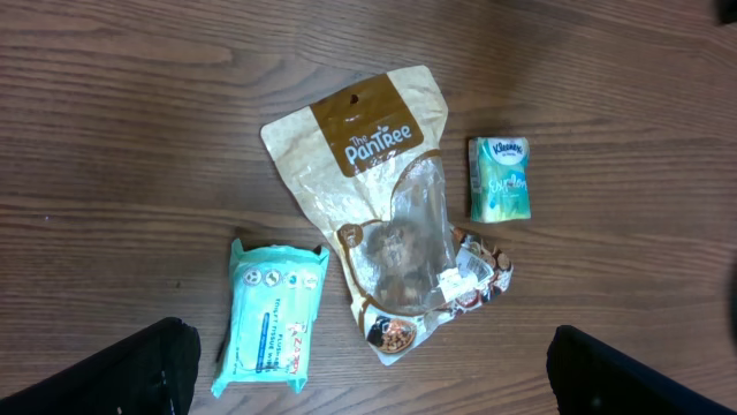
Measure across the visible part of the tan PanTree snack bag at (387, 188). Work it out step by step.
Real span ≈ 19.2 cm
Edge pixels: (339, 91), (445, 304)
Span in the image = √((445 - 339)² + (304 - 91)²) = 238 px
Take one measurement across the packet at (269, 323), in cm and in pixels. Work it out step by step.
Real span ≈ 10.7 cm
Edge pixels: (262, 380), (281, 246)
Span in the image = √((281 - 262)² + (380 - 246)²) = 135 px
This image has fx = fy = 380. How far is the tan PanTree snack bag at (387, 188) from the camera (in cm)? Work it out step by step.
Depth = focal length · real span / span in the image = 380 · 19.2 / 238 = 30.7 cm
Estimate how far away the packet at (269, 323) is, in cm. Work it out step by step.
Depth = focal length · real span / span in the image = 380 · 10.7 / 135 = 30.1 cm
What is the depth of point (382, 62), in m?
0.314
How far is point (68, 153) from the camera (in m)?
0.261
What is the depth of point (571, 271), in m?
0.405
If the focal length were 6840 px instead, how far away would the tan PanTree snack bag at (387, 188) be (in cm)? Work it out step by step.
Depth = focal length · real span / span in the image = 6840 · 19.2 / 238 = 551.8 cm
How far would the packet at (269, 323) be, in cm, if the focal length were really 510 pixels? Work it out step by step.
Depth = focal length · real span / span in the image = 510 · 10.7 / 135 = 40.4 cm
